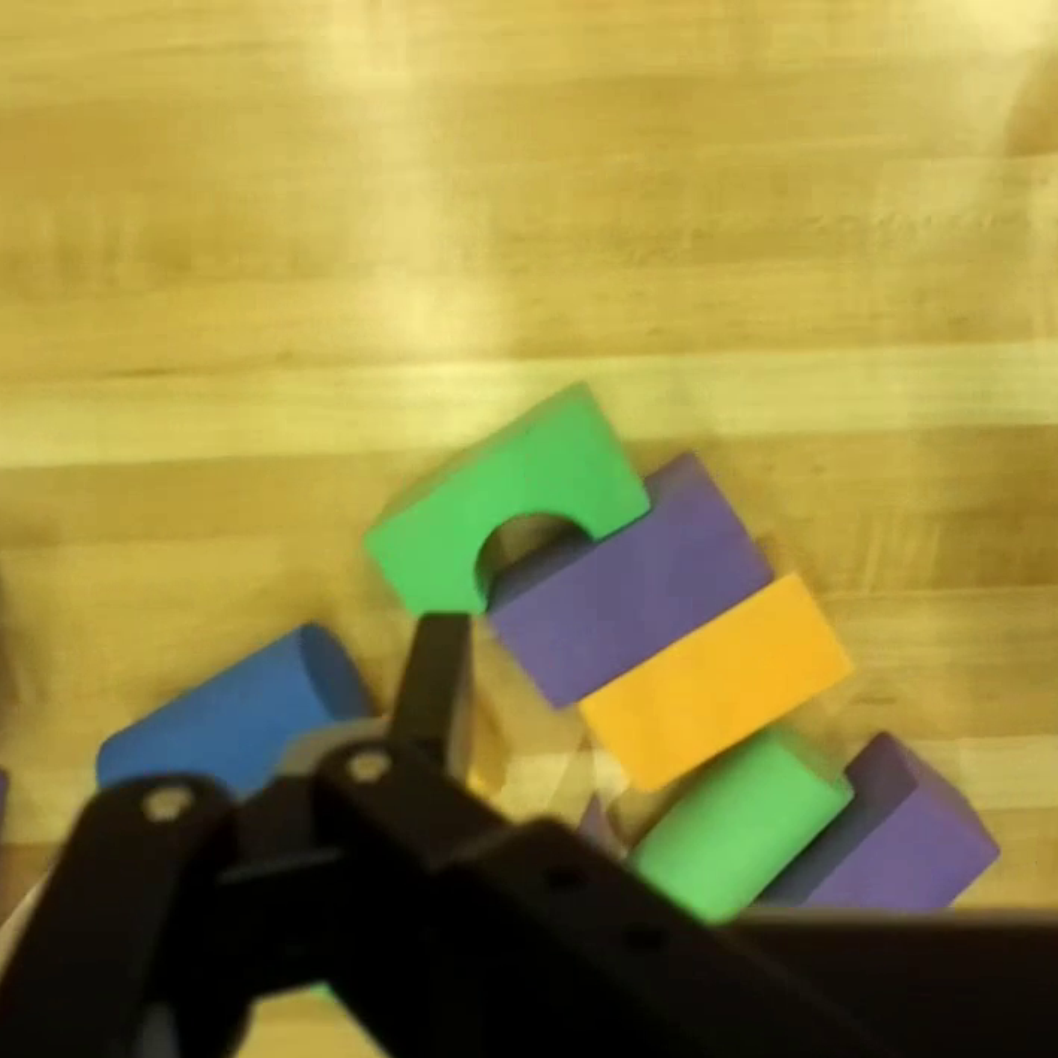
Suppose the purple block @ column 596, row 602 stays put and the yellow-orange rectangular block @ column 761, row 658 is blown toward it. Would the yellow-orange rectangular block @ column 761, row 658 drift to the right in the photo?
no
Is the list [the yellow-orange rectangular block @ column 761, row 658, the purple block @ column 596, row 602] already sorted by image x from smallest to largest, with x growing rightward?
no
